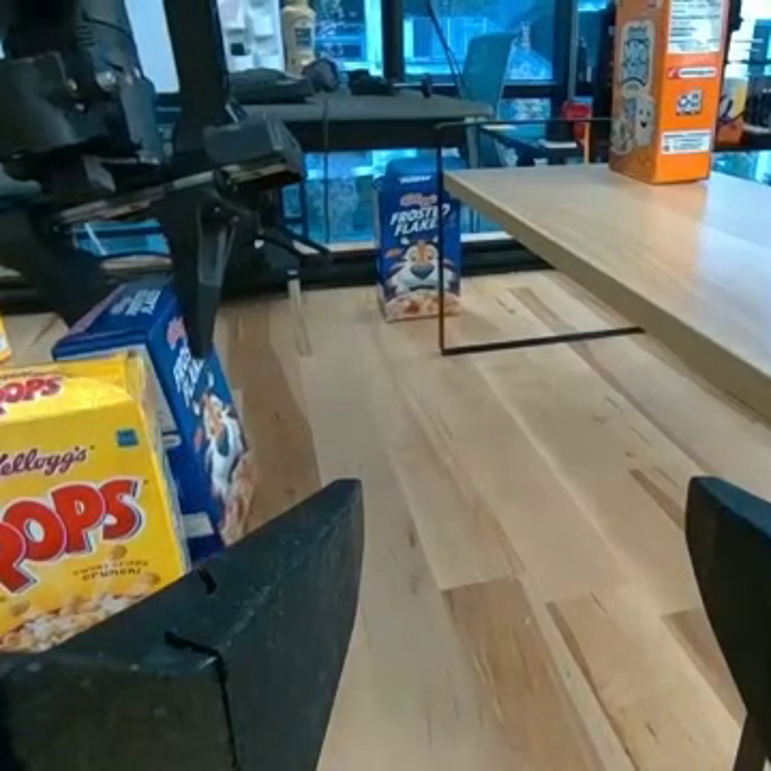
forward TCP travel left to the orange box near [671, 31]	37.4 cm
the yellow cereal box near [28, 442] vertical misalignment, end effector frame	down by 4.3 cm
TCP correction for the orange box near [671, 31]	right by 11.2 cm; up by 11.0 cm
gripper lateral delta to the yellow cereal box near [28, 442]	left by 15.8 cm
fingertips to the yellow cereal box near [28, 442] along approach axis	11.3 cm
